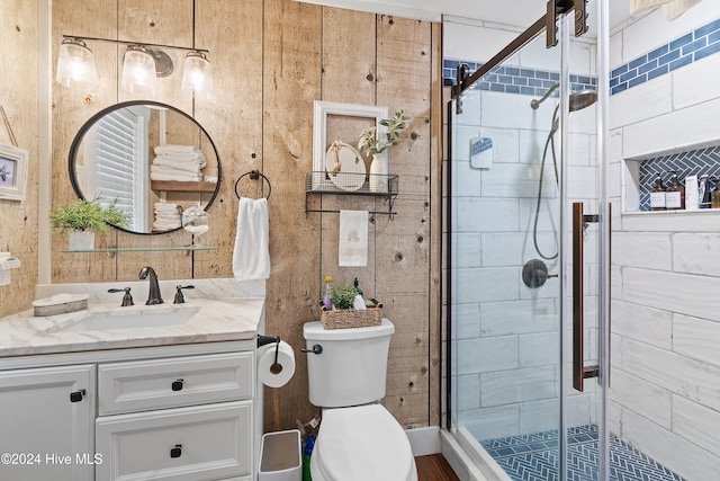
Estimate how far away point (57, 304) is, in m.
1.376
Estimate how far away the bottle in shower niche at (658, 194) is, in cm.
180.7
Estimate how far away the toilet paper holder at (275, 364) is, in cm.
129.8
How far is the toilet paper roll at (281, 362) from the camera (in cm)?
128.3
